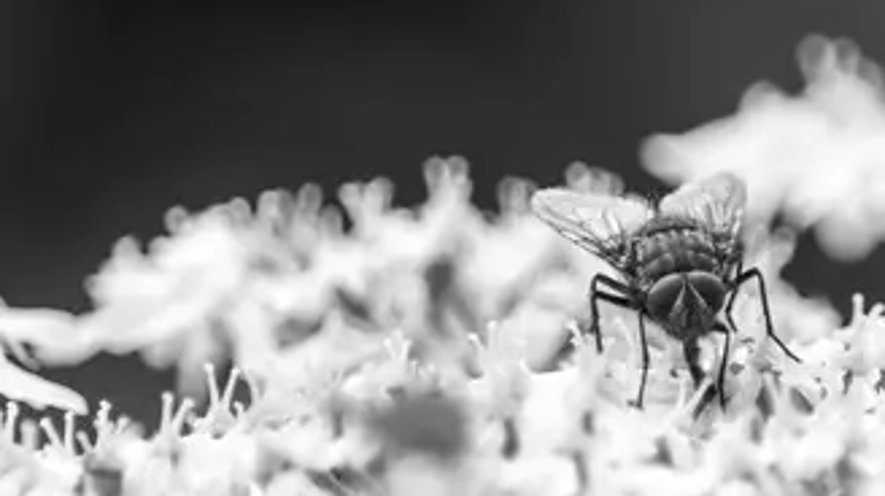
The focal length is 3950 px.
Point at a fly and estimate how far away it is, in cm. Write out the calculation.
Location: (665, 262)
Opposite edges: (557, 187), (797, 359)
Span in pixels = sqrt((797 - 557)^2 + (359 - 187)^2) = 295 px
True span: about 1.1 cm
Distance from the camera = focal length * true span / span in pixels = 3950 * 1.1 / 295 = 14.7 cm
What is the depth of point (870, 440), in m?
0.123
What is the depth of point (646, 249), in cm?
13.9
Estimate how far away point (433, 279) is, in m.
0.156
